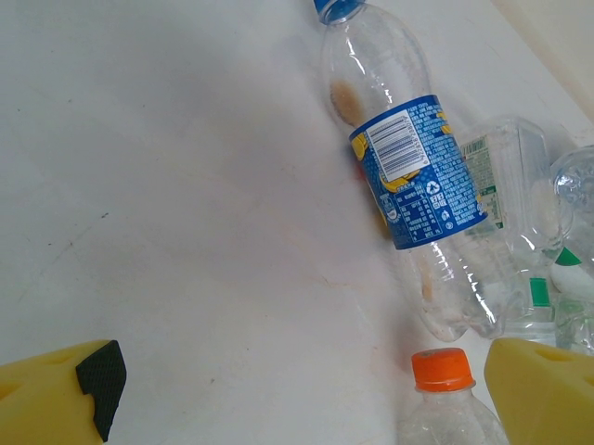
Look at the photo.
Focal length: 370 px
Q: Taking rightward in the camera view as positive, is the sideways position of the blue-label bottle at pixel [413, 171] minus that of the gripper negative or positive?
[1] negative
[2] positive
A: [2]
Q: Taking the top-left corner as the origin, which would have the maximum y pixel coordinate, the blue-label bottle at pixel [413, 171] or the orange-capped bottle at pixel [443, 371]?
[1] the orange-capped bottle
[2] the blue-label bottle
A: [1]
Q: If the image is read out row by row starting from the top, is the orange-capped bottle at pixel [443, 371] reached before the blue-label bottle at pixel [413, 171]?
[1] yes
[2] no
A: [2]
Q: If a tool sits on the right side of the orange-capped bottle at pixel [443, 371] in the camera's view and pushes it sideways, will the orange-capped bottle at pixel [443, 371] move away from the gripper?
[1] yes
[2] no
A: [2]
